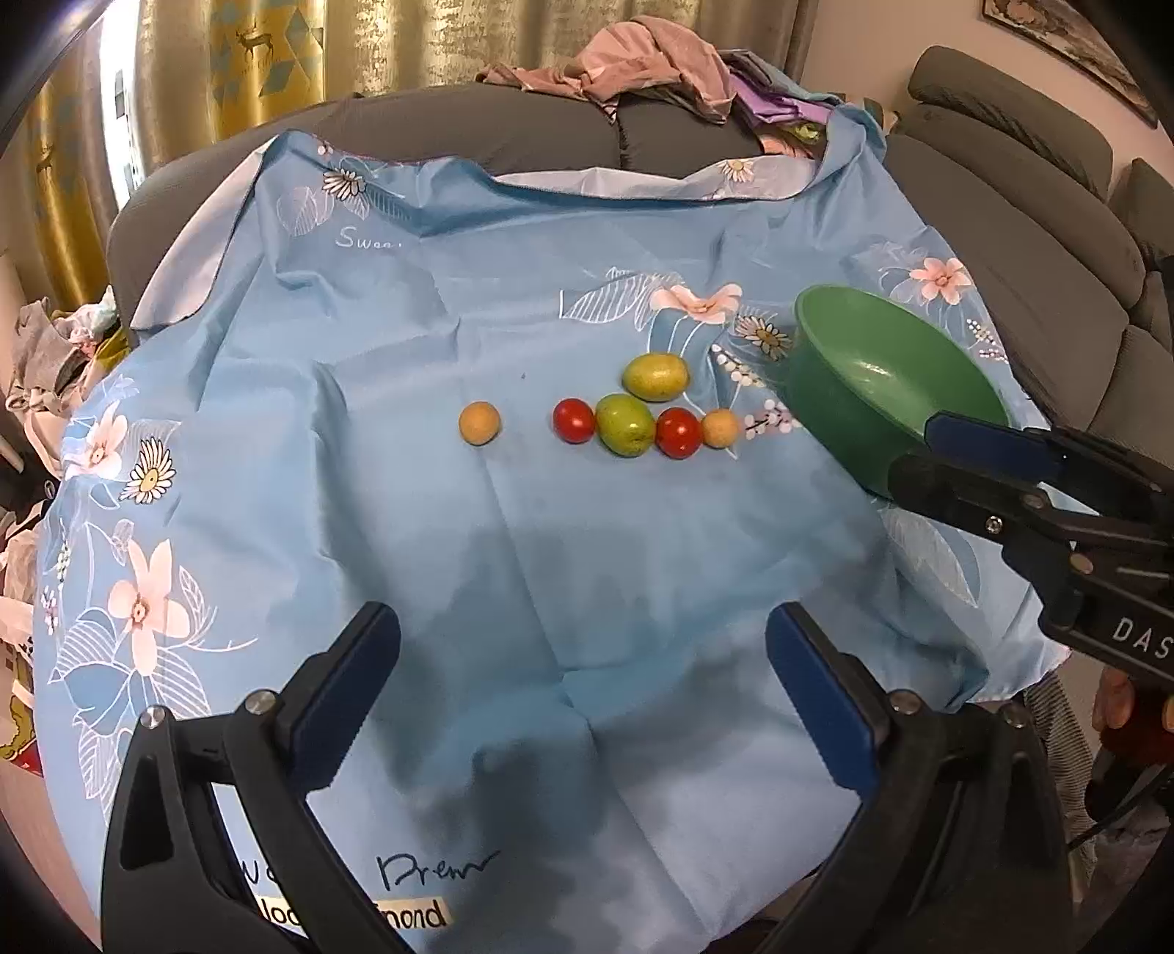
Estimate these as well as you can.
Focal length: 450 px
Am I right that the yellow-green fruit at pixel (654, 376) is wider than 3 centimetres?
Answer:
Yep
Which is closest to the camera between the green bowl and the yellow-green fruit at pixel (654, 376)?
Answer:
The yellow-green fruit
is the green fruit at pixel (625, 425) over 8 centimetres wide
Answer:
Nope
I'm trying to figure out if the green fruit at pixel (625, 425) or the blue flowered cloth is closer to the camera. Which?
Answer:
The blue flowered cloth
distance from the green bowl at pixel (870, 372) to the green fruit at pixel (625, 425), in cm?
Answer:
27.1 centimetres
